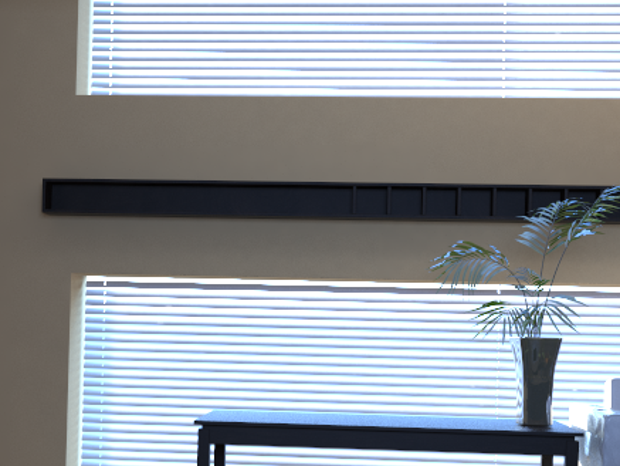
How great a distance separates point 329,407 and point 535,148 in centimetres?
209

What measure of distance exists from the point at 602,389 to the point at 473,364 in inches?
32.6

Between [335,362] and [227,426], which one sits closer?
[227,426]

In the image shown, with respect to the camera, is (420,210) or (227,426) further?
(420,210)

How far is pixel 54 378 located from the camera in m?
7.91

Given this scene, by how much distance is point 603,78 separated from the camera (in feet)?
27.2

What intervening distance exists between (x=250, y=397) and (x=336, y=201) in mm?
1419

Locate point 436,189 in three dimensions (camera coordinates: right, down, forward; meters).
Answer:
(0.78, -0.26, 7.87)

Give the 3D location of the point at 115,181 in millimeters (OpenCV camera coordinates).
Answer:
(-1208, -321, 7787)

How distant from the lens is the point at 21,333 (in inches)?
312

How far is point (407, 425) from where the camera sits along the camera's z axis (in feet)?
20.5

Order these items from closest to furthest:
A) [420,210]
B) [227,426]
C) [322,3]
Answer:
1. [227,426]
2. [420,210]
3. [322,3]

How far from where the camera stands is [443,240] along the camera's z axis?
25.9 feet

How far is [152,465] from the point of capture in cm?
820

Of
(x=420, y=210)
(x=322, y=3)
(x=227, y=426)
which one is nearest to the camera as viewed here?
(x=227, y=426)

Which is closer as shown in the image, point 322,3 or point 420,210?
point 420,210

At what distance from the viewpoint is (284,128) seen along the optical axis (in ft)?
26.2

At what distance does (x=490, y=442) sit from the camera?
6.15 metres

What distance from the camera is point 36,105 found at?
26.4 ft

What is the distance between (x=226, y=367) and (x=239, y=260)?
78 centimetres

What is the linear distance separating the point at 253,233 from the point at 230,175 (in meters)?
0.40

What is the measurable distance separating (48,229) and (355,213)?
6.44 ft

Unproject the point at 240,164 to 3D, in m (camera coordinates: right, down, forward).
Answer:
(-0.44, -0.43, 7.98)
